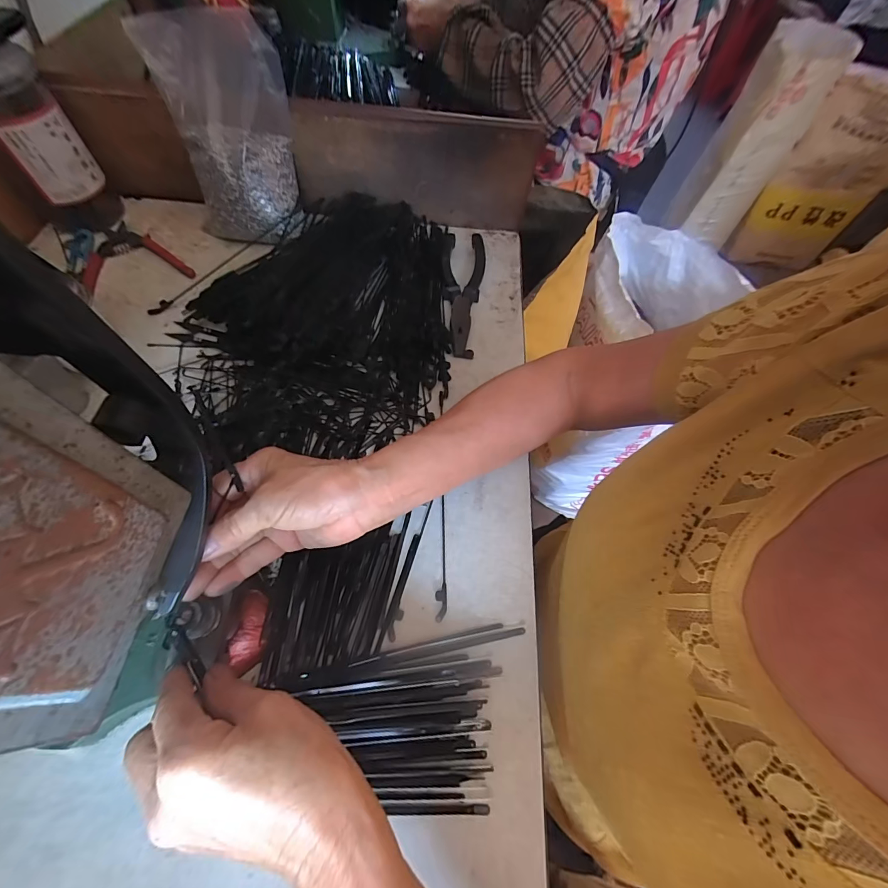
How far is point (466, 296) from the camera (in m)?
0.436
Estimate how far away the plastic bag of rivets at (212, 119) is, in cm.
42.7
